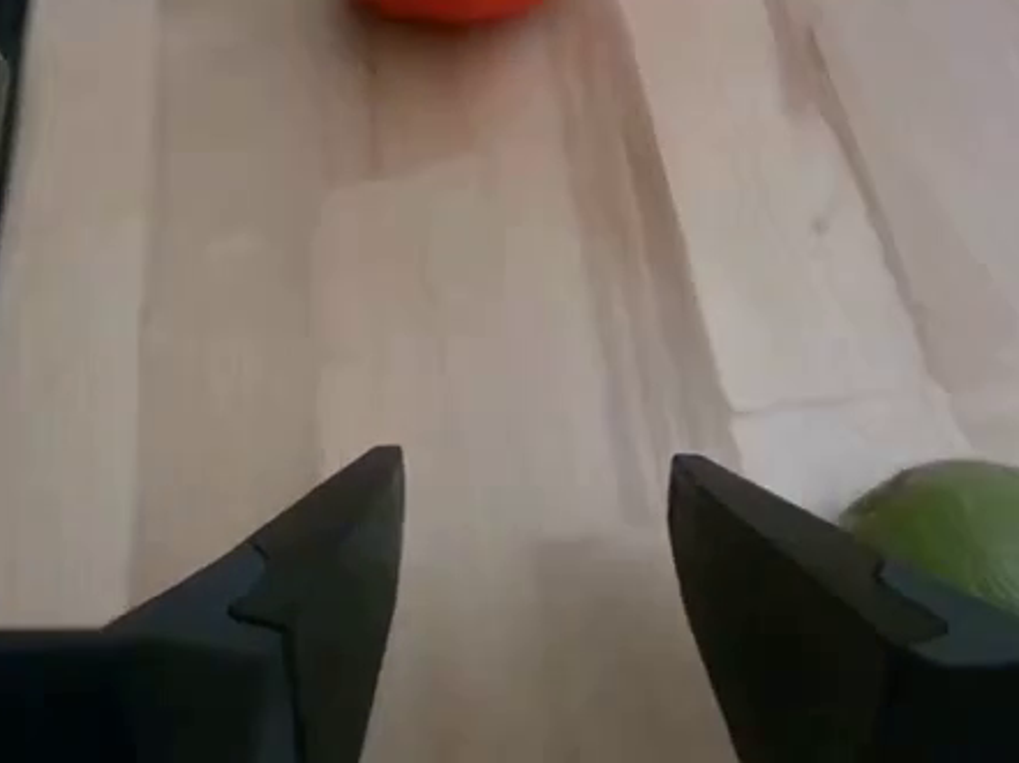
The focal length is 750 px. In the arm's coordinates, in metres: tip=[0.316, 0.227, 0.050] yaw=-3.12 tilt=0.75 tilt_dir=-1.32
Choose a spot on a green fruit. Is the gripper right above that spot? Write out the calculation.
Green fruit: at (973, 521)
Going straight down, the gripper lands at: (579, 533)
Offset right in the picture ≈ 0.065 m
Offset up in the picture ≈ -0.003 m
Picture right, in the arm's axes = (cos(yaw), sin(yaw)) = (cos(-3.12), sin(-3.12)) = (-1.000, -0.022)
Picture up, in the arm's axes = (-sin(yaw), cos(yaw)) = (0.022, -1.000)
Move = offset right · picture right + offset up · picture up = 0.065 · (-1.000, -0.022) + (-0.003) · (0.022, -1.000) = (-0.065, 0.002) m
New position = tip + move = (0.316, 0.227) + (-0.065, 0.002) = (0.251, 0.229) m
Distance to move = √((-0.065)² + 0.002²) = 0.065 m
Lined up (within 0.02 m)? 0.065 ≥ 0.02, so no
